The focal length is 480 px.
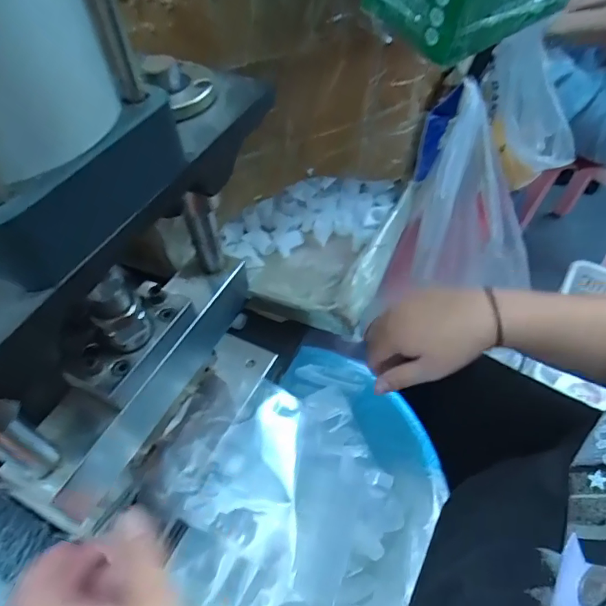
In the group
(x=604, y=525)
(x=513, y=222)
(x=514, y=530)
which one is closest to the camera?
(x=604, y=525)

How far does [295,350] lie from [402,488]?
0.23 metres

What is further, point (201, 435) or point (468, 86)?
point (468, 86)

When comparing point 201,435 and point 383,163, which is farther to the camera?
point 383,163

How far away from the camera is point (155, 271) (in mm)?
544

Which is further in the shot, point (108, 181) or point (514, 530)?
point (514, 530)

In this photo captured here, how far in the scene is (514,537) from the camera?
351 mm

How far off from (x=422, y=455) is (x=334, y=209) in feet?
1.02

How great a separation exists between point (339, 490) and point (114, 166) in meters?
0.49

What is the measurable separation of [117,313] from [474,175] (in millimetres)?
454

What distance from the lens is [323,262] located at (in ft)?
1.75

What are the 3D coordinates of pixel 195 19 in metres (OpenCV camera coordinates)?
(-0.079, -0.208, 0.351)

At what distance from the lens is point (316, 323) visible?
473 mm

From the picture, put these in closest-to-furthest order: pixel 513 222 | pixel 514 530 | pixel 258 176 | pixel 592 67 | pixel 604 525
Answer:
pixel 604 525 → pixel 514 530 → pixel 258 176 → pixel 513 222 → pixel 592 67

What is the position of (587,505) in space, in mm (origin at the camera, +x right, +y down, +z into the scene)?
(189, 134, 317)

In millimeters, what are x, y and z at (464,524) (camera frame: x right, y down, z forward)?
(129, 177, 382)

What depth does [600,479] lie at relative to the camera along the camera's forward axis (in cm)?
31.4

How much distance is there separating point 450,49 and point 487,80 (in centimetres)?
20.8

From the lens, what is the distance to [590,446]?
321 mm

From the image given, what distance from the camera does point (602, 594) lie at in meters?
0.28

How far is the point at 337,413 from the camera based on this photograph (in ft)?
2.03

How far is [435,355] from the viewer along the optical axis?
1.417 ft

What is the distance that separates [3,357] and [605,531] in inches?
13.62
